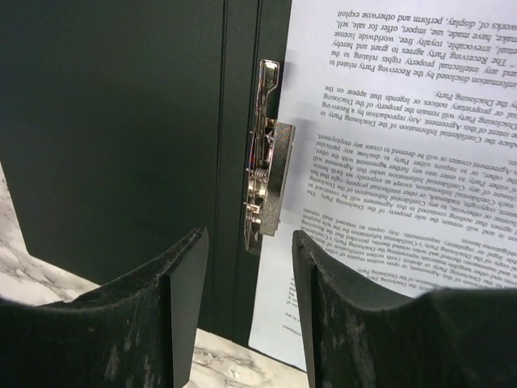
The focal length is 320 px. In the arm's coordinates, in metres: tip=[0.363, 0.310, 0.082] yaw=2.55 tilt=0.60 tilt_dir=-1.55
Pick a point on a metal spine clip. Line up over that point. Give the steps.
Metal spine clip: pixel (271, 141)
Spot straight below the gripper: (276, 205)
Error right in the image: about -0.007 m
Error up in the image: about 0.035 m
Image right, in the arm's axes = (cos(yaw), sin(yaw)) = (cos(2.55), sin(2.55)) = (-0.830, 0.558)
Image up, in the arm's axes = (-sin(yaw), cos(yaw)) = (-0.558, -0.830)
Move = error right * image right + error up * image up = -0.007 * (-0.830, 0.558) + 0.035 * (-0.558, -0.830) = (-0.014, -0.033) m
New position = tip + move = (0.363, 0.310) + (-0.014, -0.033) = (0.349, 0.277) m
Length of the move = sqrt((-0.014)^2 + (-0.033)^2) = 0.036 m
Lined up before the move (within 0.02 m)? 0.036 >= 0.02, so no
